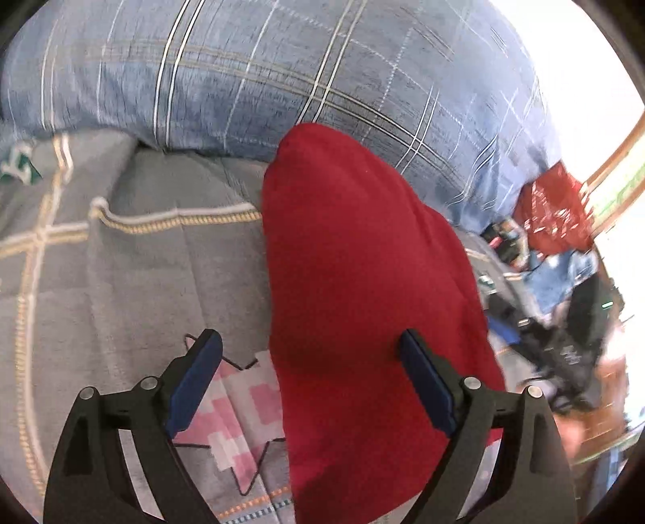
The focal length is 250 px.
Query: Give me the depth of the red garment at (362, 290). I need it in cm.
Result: 12.4 centimeters
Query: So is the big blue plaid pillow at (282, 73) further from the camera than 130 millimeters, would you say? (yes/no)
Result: Yes
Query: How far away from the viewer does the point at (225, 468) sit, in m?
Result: 0.095 meters
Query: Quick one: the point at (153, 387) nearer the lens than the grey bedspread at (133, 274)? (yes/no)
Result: Yes
